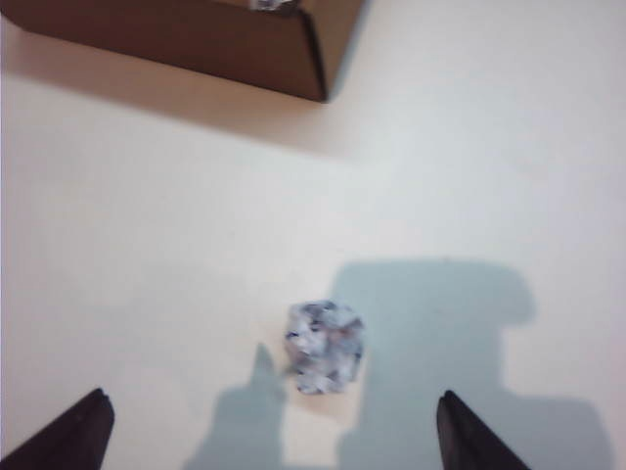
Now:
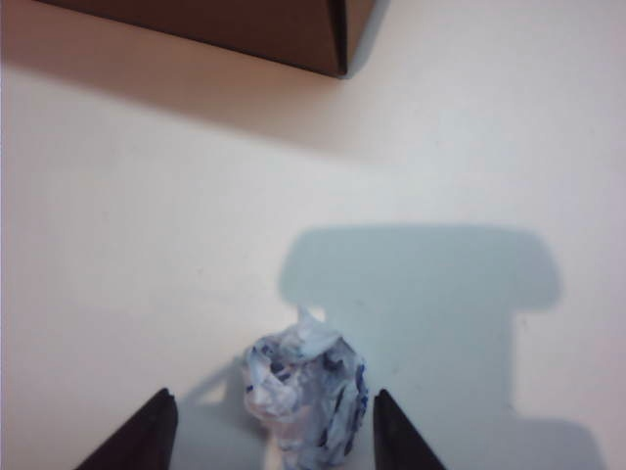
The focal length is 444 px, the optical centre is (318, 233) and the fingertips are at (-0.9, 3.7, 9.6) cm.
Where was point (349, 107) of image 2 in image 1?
[328, 122]
